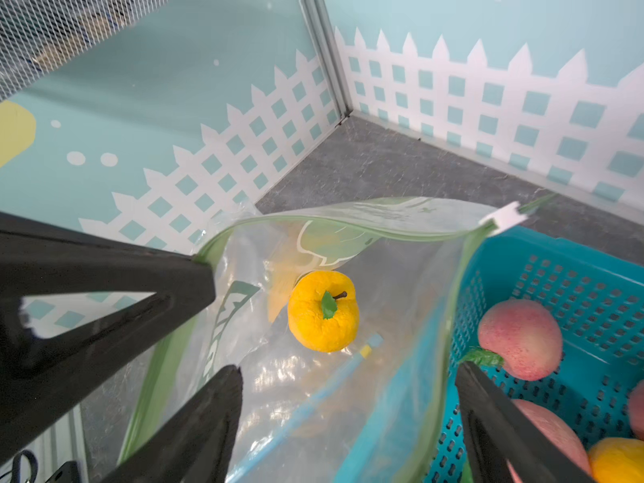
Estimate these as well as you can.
- Give the lateral move that would center the gripper on the red peach at pixel <520, 333>. Answer in centimetres.
- About 16.1 cm right, I think.
- Quick one: lateral offset from the jaws to the blue basket at pixel <641, 324>, in centimetres?
- It's 25.3 cm right.
- If the gripper moves 8.5 cm in the direction it points, is it still short of the red peach at pixel <520, 333>, or not?
- Yep.
